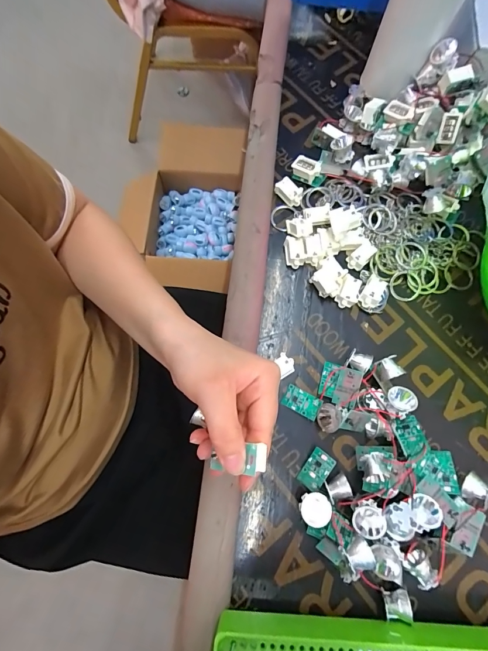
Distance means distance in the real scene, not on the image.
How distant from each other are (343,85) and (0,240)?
0.402 meters

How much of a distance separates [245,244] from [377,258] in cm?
13.2

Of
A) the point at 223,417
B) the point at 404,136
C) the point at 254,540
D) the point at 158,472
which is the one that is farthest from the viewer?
the point at 158,472

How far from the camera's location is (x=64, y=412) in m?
0.332

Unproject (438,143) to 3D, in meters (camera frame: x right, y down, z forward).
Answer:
(0.204, -0.191, 0.350)

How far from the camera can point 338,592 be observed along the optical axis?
26.0 centimetres

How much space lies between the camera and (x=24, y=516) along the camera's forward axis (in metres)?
0.330

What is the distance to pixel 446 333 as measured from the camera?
317mm

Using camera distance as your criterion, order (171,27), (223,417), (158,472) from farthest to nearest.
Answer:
(171,27)
(158,472)
(223,417)

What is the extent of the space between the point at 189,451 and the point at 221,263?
593 mm

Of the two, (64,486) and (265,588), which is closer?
(265,588)

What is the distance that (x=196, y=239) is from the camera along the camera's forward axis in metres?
1.017

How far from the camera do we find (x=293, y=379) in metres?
0.304

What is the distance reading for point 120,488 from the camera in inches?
15.66

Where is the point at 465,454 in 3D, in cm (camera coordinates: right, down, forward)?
(19.2, 11.1, 28.9)

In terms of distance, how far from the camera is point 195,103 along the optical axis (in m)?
1.310

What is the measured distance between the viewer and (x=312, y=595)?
25.9 cm

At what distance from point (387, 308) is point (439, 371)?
0.243 feet

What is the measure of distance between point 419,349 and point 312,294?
111mm

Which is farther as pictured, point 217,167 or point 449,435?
point 217,167

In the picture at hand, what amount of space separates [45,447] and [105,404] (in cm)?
6.8

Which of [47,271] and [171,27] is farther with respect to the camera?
[171,27]

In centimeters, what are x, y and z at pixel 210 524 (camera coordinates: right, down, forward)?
(-2.6, 15.7, 26.3)
